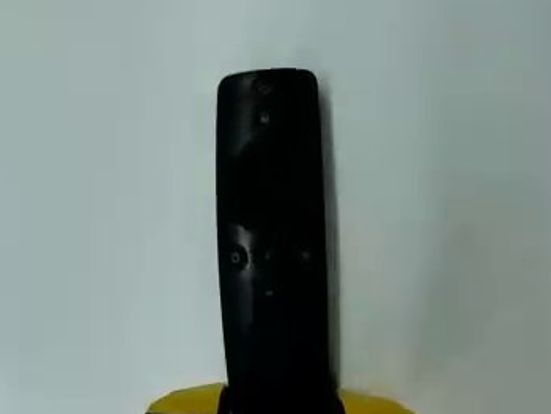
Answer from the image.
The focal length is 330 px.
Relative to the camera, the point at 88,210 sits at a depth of 14.5 centimeters.
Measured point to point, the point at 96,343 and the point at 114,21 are 17.3 centimeters apart.
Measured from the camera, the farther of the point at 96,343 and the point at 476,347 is the point at 96,343.
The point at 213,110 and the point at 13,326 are 18.8 centimeters apart.
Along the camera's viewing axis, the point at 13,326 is 15.7 centimeters out.
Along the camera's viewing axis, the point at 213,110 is 13.4 centimeters out.
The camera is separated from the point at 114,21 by 15.0 centimeters.
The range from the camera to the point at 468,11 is 11.5 centimeters.
